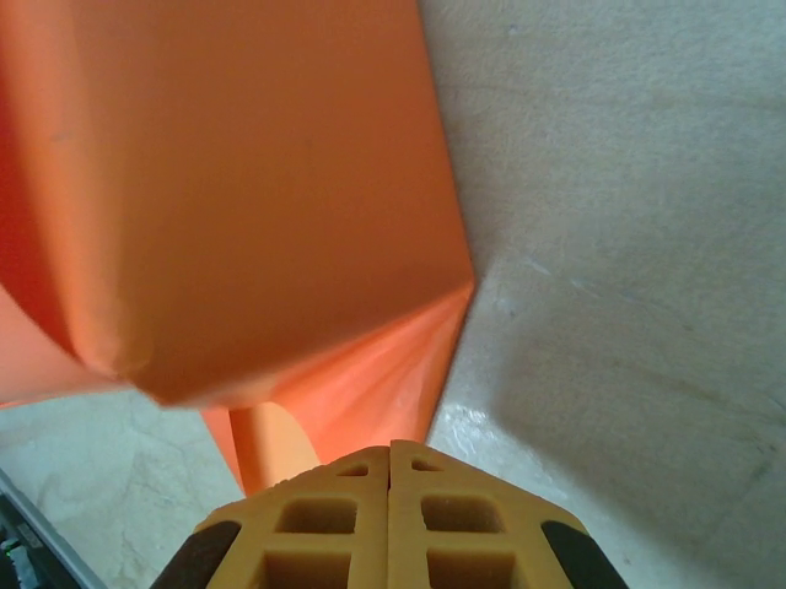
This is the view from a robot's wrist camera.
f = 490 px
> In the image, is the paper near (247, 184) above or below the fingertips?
above
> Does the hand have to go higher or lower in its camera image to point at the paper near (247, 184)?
up
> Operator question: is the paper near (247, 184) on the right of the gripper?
no
